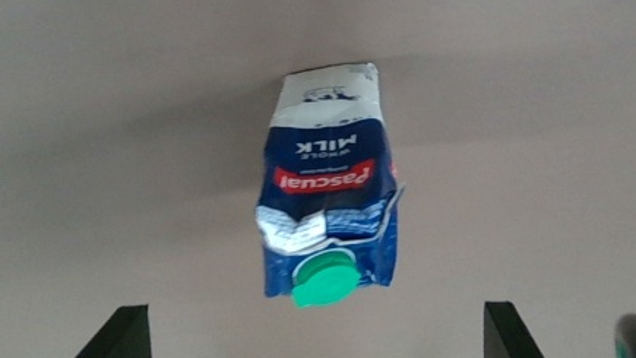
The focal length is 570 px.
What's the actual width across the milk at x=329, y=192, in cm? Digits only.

7.1

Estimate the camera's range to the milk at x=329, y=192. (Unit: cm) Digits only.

28.8

